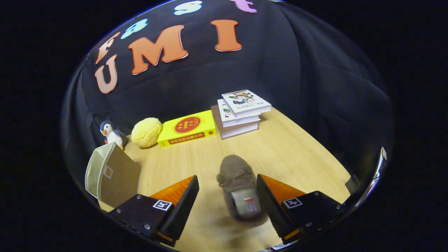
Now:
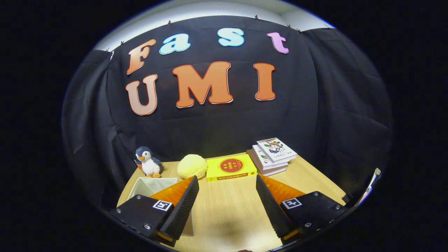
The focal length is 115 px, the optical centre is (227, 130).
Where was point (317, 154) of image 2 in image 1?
[307, 116]
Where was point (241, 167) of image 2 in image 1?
[197, 125]
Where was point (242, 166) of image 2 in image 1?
[199, 123]
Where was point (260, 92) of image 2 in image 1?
[221, 44]
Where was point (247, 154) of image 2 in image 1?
[210, 111]
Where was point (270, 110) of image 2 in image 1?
[237, 61]
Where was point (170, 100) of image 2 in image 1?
[128, 71]
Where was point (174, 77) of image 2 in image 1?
[129, 51]
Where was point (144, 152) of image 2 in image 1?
[105, 125]
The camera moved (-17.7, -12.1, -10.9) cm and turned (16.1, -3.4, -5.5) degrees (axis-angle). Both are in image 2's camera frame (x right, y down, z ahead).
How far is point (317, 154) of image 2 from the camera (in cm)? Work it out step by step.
Same point in image 1: (307, 116)
Lens distortion: too large to triangulate
Depth by eye ≈ 78.6 cm
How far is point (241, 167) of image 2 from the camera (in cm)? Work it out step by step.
Same point in image 1: (197, 125)
Lens distortion: too large to triangulate
Depth by eye ≈ 57.7 cm
